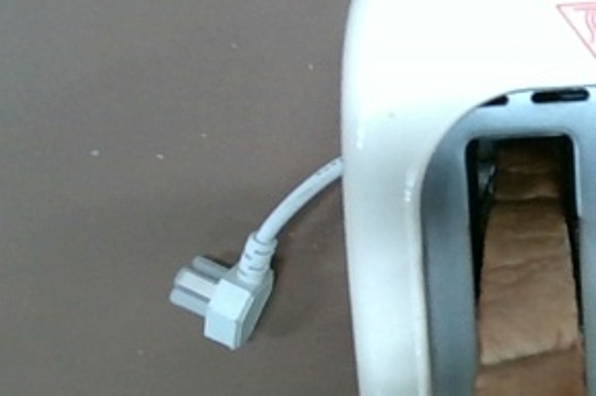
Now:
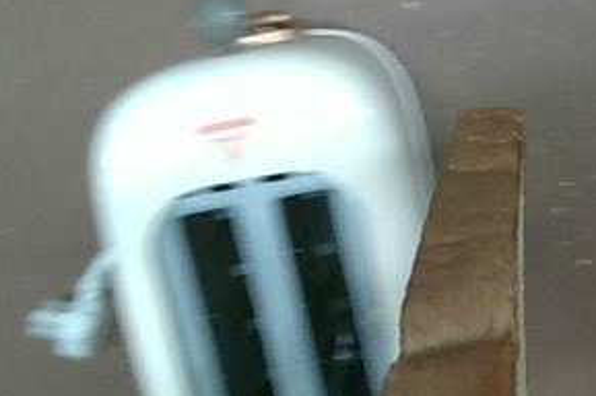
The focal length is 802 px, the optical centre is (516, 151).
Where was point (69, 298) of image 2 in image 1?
[230, 260]
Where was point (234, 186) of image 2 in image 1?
[579, 96]
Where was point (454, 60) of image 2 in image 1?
out of view
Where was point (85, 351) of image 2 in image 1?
[234, 339]
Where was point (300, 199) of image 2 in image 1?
out of view
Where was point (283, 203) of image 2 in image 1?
out of view
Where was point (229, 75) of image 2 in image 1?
out of view
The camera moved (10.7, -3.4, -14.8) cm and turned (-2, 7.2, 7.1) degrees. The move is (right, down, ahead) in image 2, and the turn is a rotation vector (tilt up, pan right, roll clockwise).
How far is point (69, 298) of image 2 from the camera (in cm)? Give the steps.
Match in image 1: (230, 260)
Lens distortion: small
Without the rotation = (230, 260) rotated by (2, -7.2, -7.1) degrees = (128, 279)
Disparity in x = 128 - 69 = 59 px
Pixels from centre = 128 - 516 = -388 px
Depth = (focal length * move right - pixels from centre * move ahead) / disparity = (802 * 10.7 - (-388) * (-14.8)) / 59 = (8581.4 - 5742.4) / 59 = 2839 / 59 = 48.1 cm
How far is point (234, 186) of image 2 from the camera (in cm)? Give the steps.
Match in image 1: (579, 96)
Lens distortion: small
Without the rotation = (579, 96) rotated by (2, -7.2, -7.1) degrees = (469, 67)
Disparity in x = 469 - 234 = 235 px
Pixels from centre = 469 - 516 = -47 px
Depth = (focal length * move right - pixels from centre * move ahead) / disparity = (802 * 10.7 - (-47) * (-14.8)) / 235 = (8581.4 - 695.6) / 235 = 7885.8 / 235 = 33.6 cm
